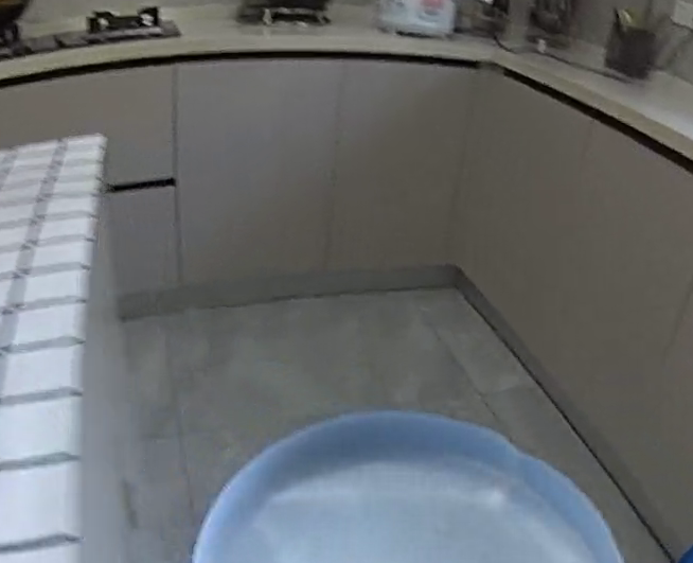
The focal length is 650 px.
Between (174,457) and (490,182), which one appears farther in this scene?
(490,182)

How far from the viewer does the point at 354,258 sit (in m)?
1.998

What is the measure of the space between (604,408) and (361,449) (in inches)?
57.89

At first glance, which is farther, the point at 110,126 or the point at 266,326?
the point at 266,326

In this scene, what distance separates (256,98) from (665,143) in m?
0.994

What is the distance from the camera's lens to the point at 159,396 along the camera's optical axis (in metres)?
1.575

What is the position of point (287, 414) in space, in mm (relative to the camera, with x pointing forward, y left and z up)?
(1542, 144, -318)

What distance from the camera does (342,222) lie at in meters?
1.925

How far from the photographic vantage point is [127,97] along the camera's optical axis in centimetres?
154.5

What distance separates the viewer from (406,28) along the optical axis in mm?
1765

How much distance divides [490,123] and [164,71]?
2.899ft

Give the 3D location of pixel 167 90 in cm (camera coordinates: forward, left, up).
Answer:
(157.2, 44.7, 50.7)

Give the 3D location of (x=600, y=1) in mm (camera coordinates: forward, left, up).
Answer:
(2072, -860, 1070)

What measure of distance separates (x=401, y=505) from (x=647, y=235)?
1315mm

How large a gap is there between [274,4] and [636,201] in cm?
116.1

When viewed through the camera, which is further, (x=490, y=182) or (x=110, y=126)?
(x=490, y=182)

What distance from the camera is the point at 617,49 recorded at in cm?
187.8

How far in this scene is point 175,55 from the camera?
1556 millimetres

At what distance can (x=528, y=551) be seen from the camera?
3.58 inches

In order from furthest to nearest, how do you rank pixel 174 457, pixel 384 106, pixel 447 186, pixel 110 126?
pixel 447 186
pixel 384 106
pixel 110 126
pixel 174 457

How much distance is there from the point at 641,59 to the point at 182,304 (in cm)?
160.4

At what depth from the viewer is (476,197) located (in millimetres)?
1924

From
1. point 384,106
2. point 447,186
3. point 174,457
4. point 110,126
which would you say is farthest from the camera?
point 447,186
